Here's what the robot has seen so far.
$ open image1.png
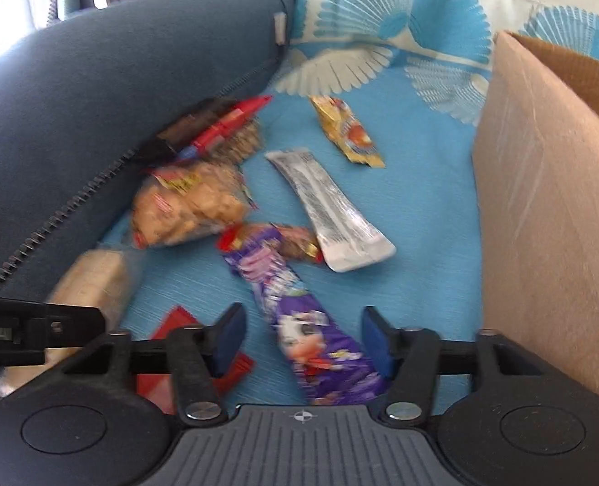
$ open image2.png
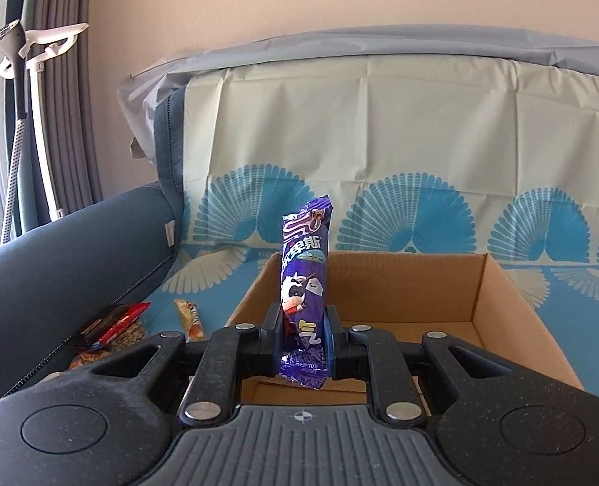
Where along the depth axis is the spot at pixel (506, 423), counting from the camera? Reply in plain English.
It's 4.8 cm away.
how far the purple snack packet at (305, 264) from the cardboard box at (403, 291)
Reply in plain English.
30.9 cm
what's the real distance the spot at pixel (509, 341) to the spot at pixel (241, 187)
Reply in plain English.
53.2 cm
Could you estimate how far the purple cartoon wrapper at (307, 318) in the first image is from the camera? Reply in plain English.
Close to 15.5 cm.
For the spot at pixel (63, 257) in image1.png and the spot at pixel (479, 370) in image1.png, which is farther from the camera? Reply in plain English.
the spot at pixel (63, 257) in image1.png
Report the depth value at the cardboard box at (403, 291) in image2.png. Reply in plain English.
Somewhere near 41.9 cm.
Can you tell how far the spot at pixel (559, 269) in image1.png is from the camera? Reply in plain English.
The spot at pixel (559, 269) in image1.png sits about 9.3 cm away.
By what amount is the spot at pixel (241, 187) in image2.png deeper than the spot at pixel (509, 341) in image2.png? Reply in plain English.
35.6 cm.
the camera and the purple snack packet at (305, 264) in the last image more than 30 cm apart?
no
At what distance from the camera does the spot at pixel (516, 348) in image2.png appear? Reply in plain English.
Looks like 27.8 cm.
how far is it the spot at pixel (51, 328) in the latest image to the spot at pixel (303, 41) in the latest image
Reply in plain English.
My estimate is 71.4 cm.
